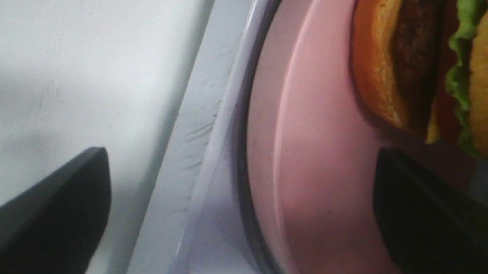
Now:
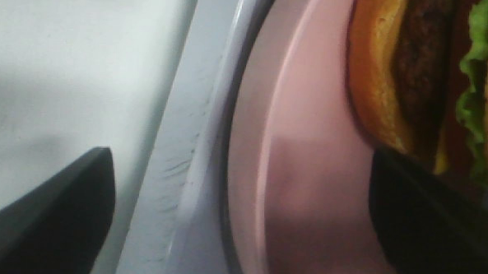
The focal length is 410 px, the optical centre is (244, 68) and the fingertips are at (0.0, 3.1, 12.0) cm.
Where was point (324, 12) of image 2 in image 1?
out of view
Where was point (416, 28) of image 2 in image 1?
[413, 12]
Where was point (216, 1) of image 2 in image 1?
out of view
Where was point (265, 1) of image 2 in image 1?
out of view
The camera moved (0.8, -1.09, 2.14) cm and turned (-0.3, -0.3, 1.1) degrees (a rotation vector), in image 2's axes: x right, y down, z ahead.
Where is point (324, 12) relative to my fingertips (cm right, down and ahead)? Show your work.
Same point in image 1: out of view, so can't triangulate
Estimated depth ≈ 16.8 cm
Right of the camera = (x − centre x) × depth ÷ focal length = (324 − 244) × 16.8 ÷ 410 = 3.3 cm
Down from the camera = (y − centre y) × depth ÷ focal length = (12 − 68) × 16.8 ÷ 410 = -2.3 cm
From the fingertips = (right, down, depth) − fingertips = (3.3, -2.3, 16.8) − (0.0, 3.1, 12.0) = (3.3, -5.4, 4.8) cm
Between the fingers? no
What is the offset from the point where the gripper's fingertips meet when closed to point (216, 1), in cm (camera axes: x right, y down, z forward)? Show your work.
Same point in image 1: out of view, so can't triangulate
Estimated depth ≈ 15.8 cm
Right of the camera = (x − centre x) × depth ÷ focal length = (216 − 244) × 15.8 ÷ 410 = -1.1 cm
Down from the camera = (y − centre y) × depth ÷ focal length = (1 − 68) × 15.8 ÷ 410 = -2.6 cm
From the fingertips = (right, down, depth) − fingertips = (-1.1, -2.6, 15.8) − (0.0, 3.1, 12.0) = (-1.1, -5.7, 3.8) cm
Between the fingers? no
